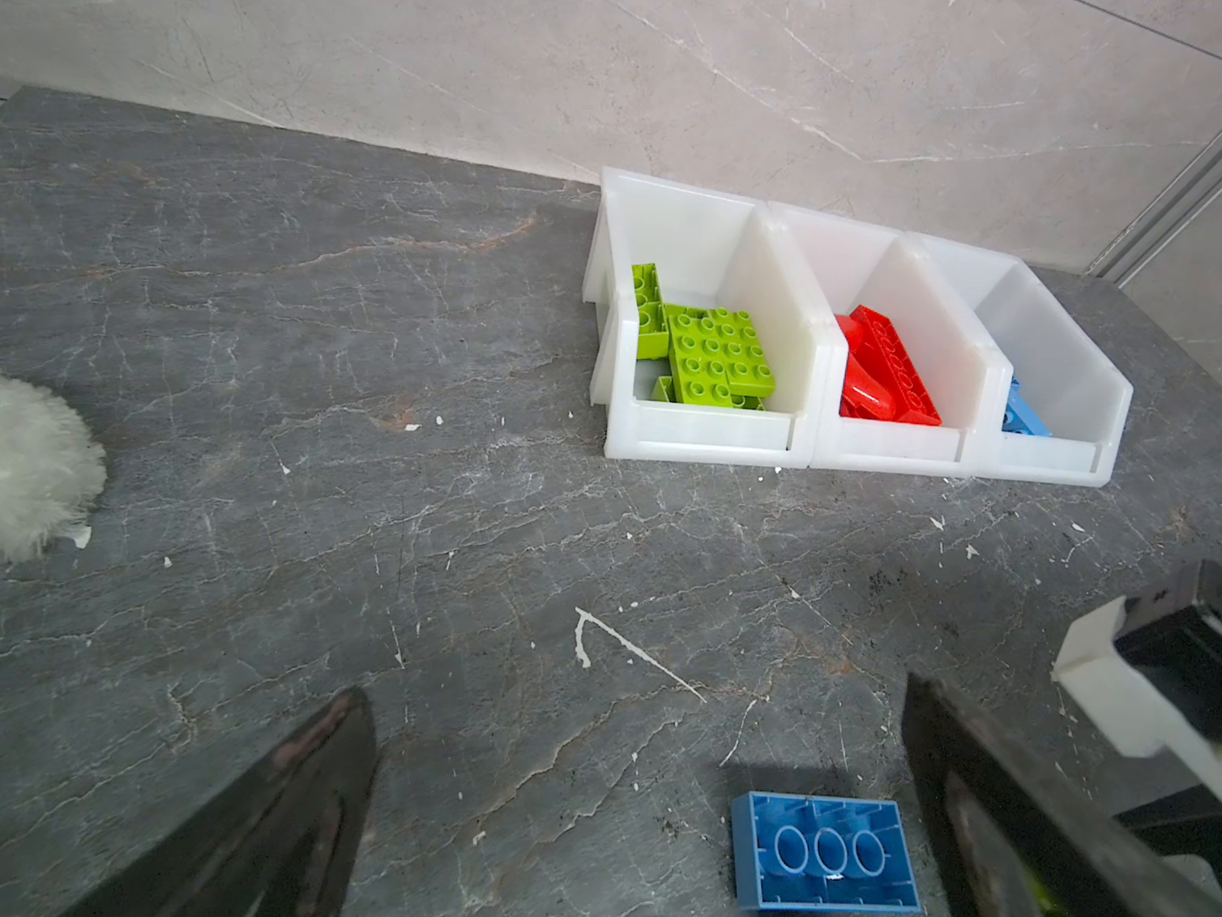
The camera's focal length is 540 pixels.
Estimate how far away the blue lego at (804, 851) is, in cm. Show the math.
Real span ~ 6.8 cm
Opposite edges: (734, 850), (907, 854)
Span in the image = sqrt((907 - 734)**2 + (854 - 850)**2) = 173 px
Depth = focal length * real span / span in the image = 540 * 6.8 / 173 = 21.2 cm
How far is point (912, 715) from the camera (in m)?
0.10
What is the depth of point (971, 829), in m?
0.08
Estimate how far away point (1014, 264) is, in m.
0.45
